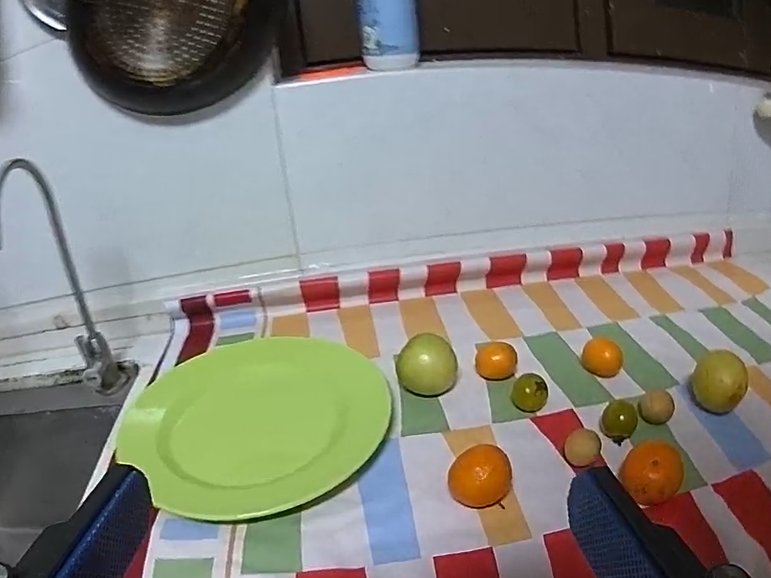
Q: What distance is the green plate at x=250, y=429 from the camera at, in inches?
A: 15.6
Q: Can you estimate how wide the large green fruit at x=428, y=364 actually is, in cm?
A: 4.9
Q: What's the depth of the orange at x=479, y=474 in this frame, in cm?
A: 29.5
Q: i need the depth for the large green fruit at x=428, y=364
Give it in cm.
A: 39.6
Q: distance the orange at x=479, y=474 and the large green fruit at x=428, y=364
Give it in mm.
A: 118
